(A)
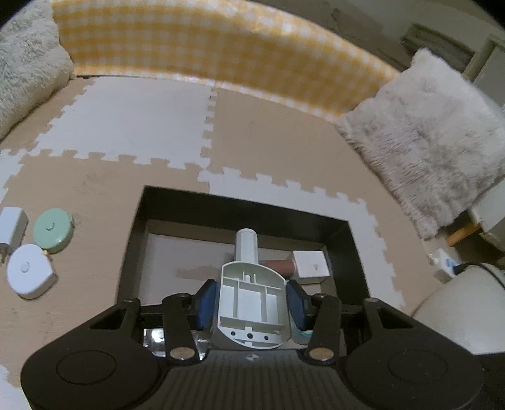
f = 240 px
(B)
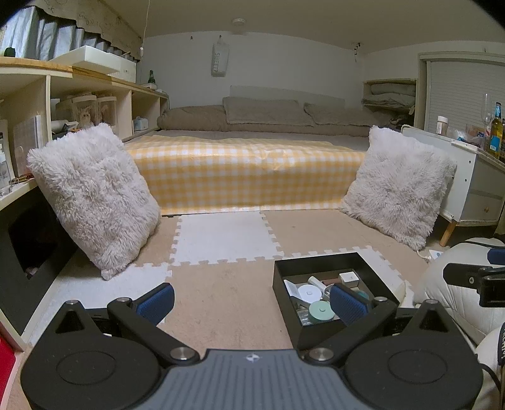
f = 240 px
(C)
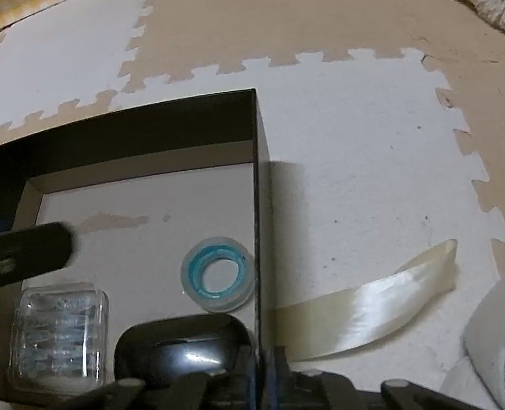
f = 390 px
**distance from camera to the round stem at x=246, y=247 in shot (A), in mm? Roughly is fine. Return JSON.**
{"result_mm": 178}

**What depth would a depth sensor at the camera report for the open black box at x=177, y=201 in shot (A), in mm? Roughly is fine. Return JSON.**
{"result_mm": 189}

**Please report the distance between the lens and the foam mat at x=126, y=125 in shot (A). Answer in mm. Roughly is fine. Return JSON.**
{"result_mm": 303}

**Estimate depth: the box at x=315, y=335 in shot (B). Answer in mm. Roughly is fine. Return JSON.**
{"result_mm": 332}

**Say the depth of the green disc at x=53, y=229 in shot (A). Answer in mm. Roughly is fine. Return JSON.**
{"result_mm": 173}

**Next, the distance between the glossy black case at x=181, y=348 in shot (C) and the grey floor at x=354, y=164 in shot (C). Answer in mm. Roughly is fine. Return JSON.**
{"result_mm": 165}

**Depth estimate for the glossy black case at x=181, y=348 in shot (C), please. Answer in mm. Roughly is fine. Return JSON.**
{"result_mm": 186}

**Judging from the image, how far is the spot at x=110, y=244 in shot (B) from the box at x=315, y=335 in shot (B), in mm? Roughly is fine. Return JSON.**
{"result_mm": 481}

